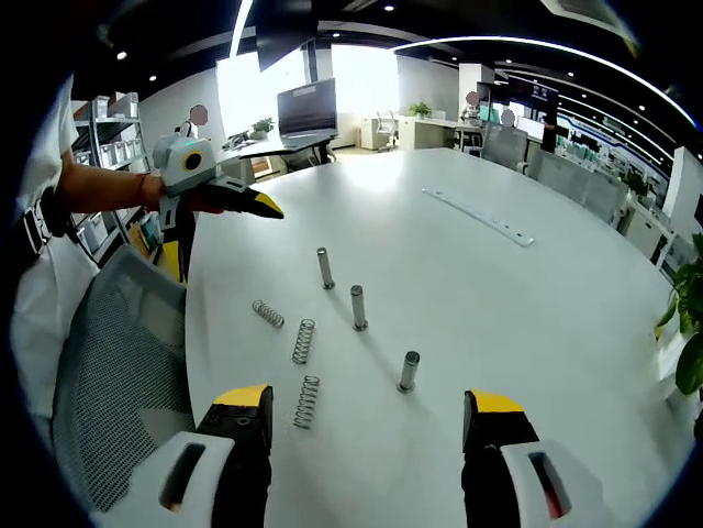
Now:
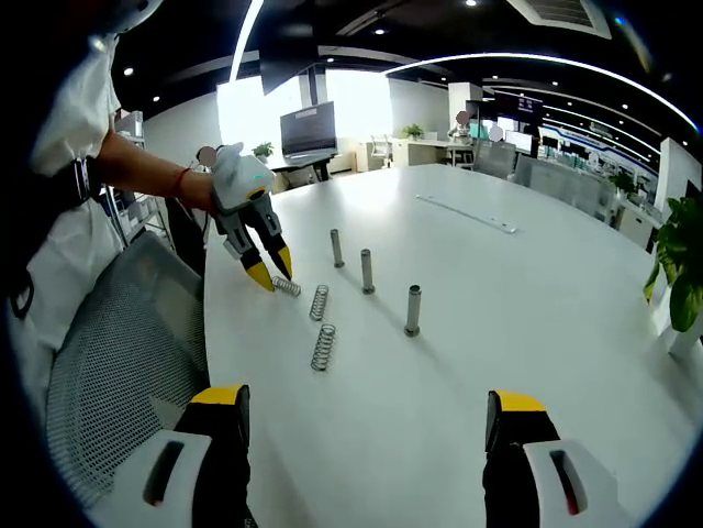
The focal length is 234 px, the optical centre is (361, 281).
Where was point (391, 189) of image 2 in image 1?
[394, 179]
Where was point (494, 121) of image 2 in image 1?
[506, 105]
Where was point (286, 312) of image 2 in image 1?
[268, 347]
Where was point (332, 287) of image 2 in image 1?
[318, 321]
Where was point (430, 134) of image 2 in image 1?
[438, 113]
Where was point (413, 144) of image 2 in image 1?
[420, 123]
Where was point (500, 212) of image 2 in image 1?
[513, 216]
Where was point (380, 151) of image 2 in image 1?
[386, 128]
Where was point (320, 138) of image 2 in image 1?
[319, 117]
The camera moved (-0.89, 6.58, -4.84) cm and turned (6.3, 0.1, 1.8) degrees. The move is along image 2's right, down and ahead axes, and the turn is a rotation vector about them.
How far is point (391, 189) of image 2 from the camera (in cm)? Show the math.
In image 1: (394, 179)
Lens distortion: too large to triangulate
Depth ~ 70.3 cm
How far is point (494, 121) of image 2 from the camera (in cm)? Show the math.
In image 1: (506, 105)
Lens distortion: too large to triangulate
Depth ~ 258.8 cm
